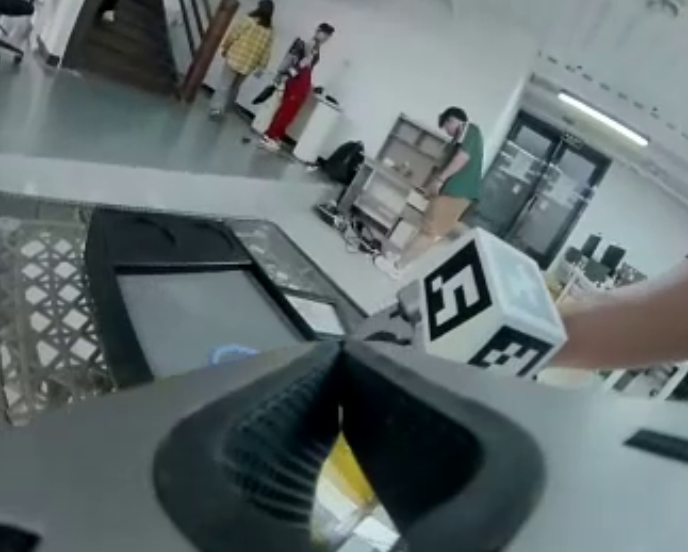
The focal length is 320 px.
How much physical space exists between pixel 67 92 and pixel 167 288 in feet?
7.610

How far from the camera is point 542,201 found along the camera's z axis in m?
4.943

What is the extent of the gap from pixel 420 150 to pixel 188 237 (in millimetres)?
3232

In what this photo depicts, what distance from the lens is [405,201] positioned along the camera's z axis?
10.024 feet

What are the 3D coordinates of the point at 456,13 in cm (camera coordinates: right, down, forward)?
(130.2, -279.9, 264.3)

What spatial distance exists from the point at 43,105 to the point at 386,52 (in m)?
3.361

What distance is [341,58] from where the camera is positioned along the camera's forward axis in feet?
10.807

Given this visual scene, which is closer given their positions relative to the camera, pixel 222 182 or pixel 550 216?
pixel 222 182

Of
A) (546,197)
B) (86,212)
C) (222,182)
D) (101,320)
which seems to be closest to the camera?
(101,320)

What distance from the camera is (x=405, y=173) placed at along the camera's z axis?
130.52 inches

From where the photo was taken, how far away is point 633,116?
2.750m

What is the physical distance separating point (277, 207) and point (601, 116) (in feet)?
12.091

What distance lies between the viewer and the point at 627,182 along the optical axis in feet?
13.668

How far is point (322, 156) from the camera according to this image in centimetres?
368.2

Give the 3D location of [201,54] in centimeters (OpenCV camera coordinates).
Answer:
(-155.0, -226.2, 266.4)

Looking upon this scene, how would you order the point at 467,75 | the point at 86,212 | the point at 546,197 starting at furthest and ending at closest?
the point at 546,197
the point at 467,75
the point at 86,212

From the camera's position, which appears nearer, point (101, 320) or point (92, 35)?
point (101, 320)

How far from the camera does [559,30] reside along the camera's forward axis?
2.246m

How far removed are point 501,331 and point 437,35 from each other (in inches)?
151.73

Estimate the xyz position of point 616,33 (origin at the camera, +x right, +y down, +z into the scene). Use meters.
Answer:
(2.468, -1.925, 1.766)

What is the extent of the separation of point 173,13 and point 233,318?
16.186ft

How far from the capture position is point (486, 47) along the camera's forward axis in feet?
8.723

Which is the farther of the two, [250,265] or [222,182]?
[222,182]
